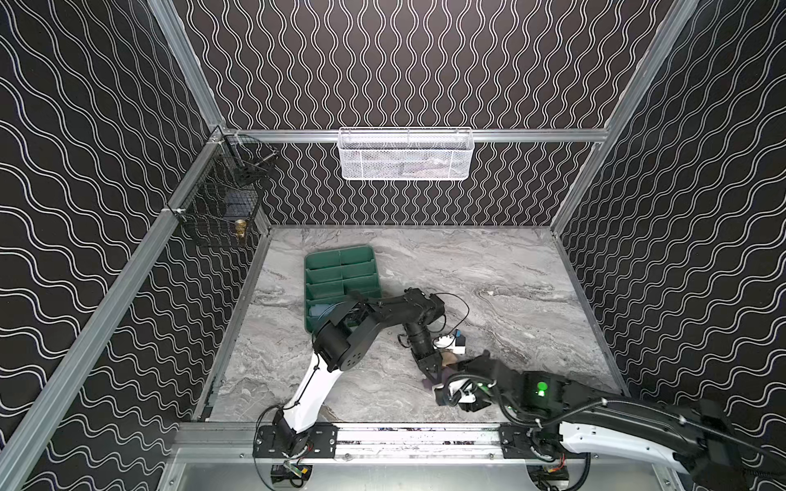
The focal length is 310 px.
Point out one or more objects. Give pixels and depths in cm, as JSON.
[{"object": "black wire basket", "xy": [222, 201], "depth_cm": 93.9}, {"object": "small brass object", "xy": [240, 224], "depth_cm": 83.1}, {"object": "white wire basket", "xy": [362, 157], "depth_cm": 87.4}]
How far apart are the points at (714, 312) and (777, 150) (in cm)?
31.4
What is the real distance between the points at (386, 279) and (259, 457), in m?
0.606
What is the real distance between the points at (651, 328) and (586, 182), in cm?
52.3
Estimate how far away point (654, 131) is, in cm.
79.3
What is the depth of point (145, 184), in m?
0.667
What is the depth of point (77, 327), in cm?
52.2
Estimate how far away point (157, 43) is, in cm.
70.9
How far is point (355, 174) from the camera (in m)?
0.912
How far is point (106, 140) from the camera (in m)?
0.561
